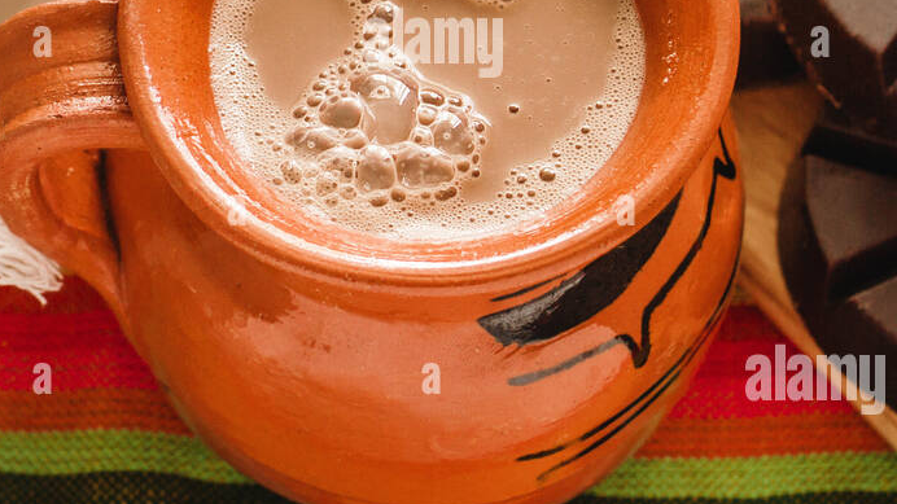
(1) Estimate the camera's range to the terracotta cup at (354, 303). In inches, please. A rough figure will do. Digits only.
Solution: 12
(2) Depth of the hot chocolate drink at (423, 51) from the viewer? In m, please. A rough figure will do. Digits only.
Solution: 0.33
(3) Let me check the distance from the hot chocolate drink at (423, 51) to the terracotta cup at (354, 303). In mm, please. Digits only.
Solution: 45
